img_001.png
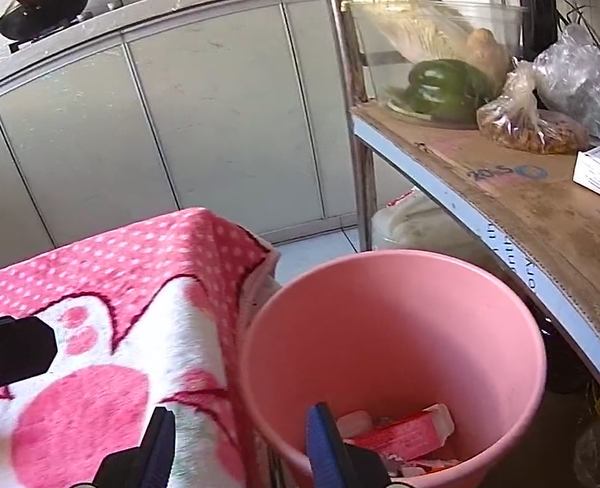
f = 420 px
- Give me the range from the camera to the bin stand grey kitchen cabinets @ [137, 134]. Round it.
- Maybe 0.99 m.
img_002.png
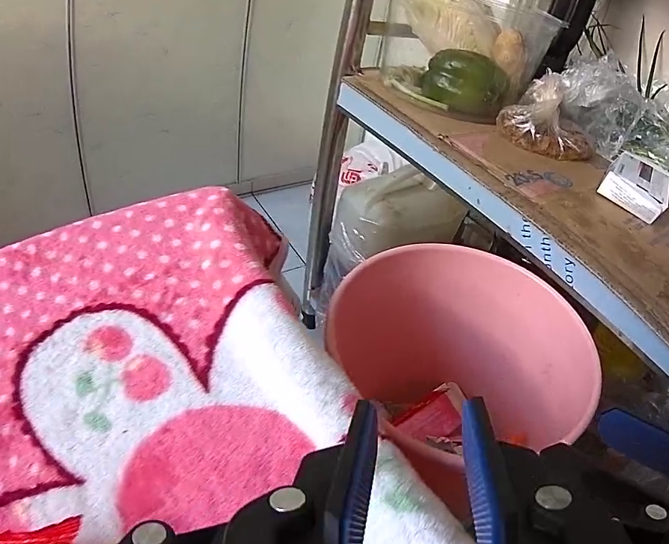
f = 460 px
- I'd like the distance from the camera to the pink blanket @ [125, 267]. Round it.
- It's about 0.31 m away.
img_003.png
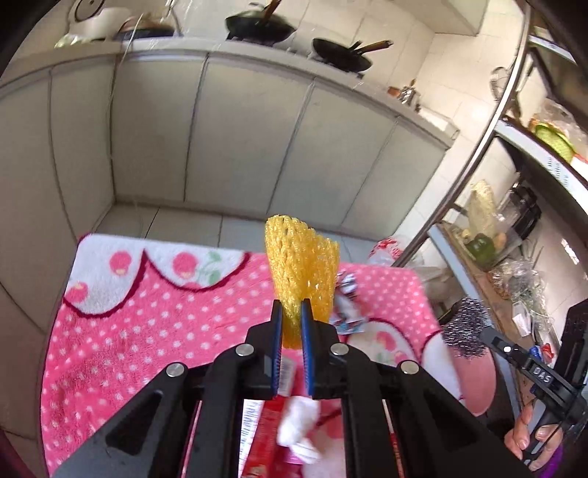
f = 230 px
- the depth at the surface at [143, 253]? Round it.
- Maybe 0.22 m.
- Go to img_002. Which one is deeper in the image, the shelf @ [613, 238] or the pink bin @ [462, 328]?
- That's the pink bin.
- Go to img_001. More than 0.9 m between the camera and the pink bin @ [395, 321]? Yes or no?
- No.
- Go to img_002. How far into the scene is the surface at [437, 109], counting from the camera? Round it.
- 0.51 m from the camera.
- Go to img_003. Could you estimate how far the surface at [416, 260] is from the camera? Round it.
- Somewhere near 0.94 m.
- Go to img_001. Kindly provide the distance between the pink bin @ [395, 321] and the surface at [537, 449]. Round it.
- Just about 0.30 m.
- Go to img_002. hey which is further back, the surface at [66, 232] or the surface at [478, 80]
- the surface at [478, 80]
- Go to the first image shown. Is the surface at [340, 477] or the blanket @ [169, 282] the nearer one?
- That would be the surface at [340, 477].
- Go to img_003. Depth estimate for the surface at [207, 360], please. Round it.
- Maybe 0.18 m.
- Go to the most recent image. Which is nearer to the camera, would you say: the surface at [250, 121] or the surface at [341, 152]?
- I'd say the surface at [250, 121].
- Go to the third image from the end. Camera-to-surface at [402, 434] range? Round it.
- The depth is 0.39 m.
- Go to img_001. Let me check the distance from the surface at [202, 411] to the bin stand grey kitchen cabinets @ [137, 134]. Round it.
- Just about 0.94 m.
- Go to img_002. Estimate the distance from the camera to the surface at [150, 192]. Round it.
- Roughly 1.07 m.
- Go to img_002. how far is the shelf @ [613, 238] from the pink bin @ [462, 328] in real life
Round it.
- Close to 0.18 m.
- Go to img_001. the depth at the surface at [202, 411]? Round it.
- Close to 0.21 m.
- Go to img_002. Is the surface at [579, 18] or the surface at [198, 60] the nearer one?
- The surface at [579, 18] is nearer the lens.
